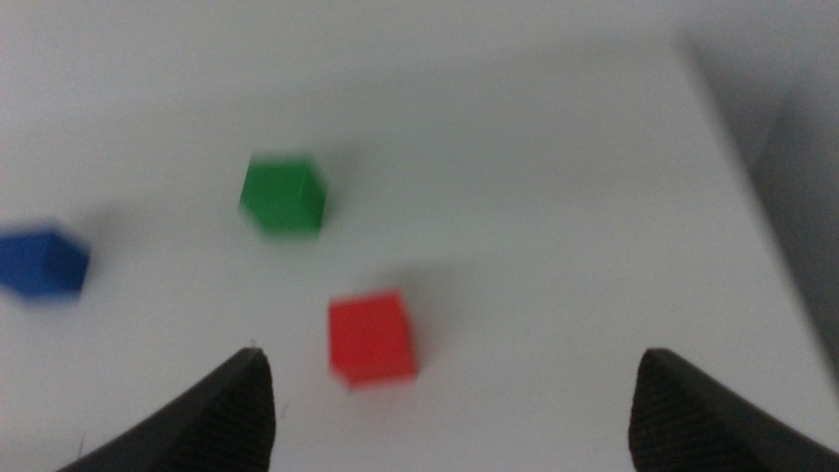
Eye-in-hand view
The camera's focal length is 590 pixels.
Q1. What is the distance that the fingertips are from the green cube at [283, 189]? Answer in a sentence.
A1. The distance from the fingertips to the green cube at [283, 189] is 371 mm.

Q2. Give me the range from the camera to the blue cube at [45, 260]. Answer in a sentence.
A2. The estimated depth of the blue cube at [45, 260] from the camera is 455 mm.

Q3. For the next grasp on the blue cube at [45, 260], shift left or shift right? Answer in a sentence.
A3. The blue cube at [45, 260] is positioned to the gripper's left.

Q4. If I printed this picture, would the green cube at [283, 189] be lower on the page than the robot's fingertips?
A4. No.

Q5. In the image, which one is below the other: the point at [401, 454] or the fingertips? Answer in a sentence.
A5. The point at [401, 454] appears below the fingertips in the image.

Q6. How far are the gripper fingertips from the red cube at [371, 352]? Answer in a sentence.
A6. The gap from the gripper tips to the red cube at [371, 352] is around 274 mm.

